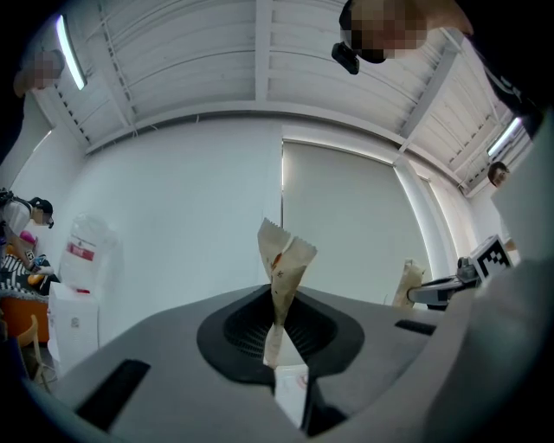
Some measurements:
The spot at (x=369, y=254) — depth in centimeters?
roughly 82.8 cm
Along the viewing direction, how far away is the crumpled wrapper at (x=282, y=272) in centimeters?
roughly 8.5 cm
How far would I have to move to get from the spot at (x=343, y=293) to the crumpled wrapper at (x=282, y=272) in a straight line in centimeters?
roughly 84.2 cm
